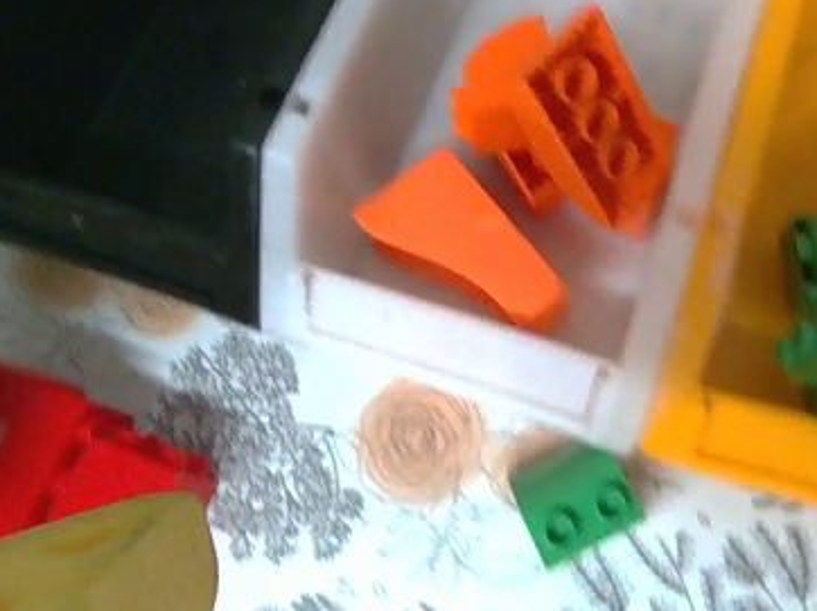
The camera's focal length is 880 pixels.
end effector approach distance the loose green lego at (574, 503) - 12.0 cm.
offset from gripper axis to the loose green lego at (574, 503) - Right: 0.9 cm and down: 11.4 cm.
